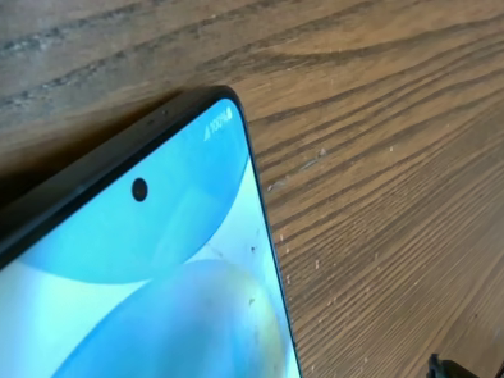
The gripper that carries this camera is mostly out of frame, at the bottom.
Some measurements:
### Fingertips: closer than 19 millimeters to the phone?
no

